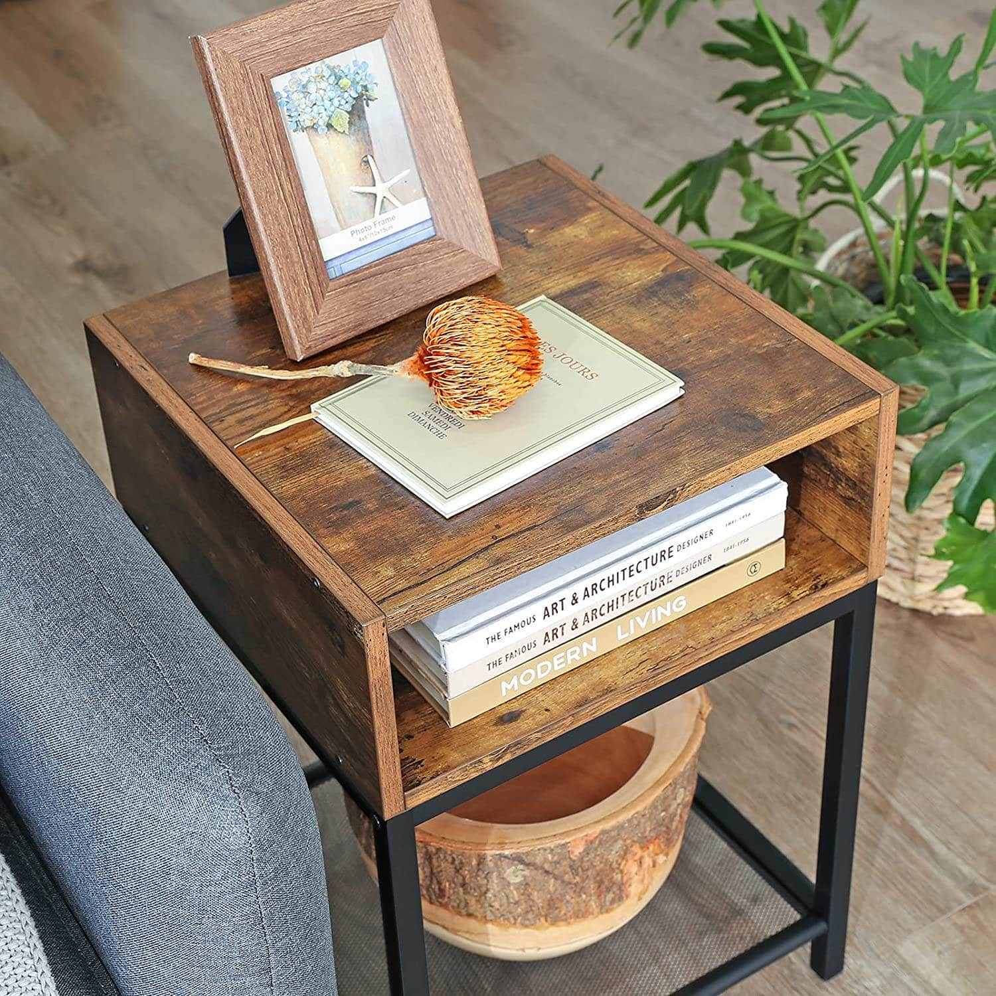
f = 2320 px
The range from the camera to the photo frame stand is 168 cm.
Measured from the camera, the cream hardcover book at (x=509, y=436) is 153 cm away.
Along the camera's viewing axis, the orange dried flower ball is 151 cm out.
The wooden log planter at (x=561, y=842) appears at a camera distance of 172 cm.
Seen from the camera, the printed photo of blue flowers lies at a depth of 160 cm.
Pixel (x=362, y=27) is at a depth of 159 cm.
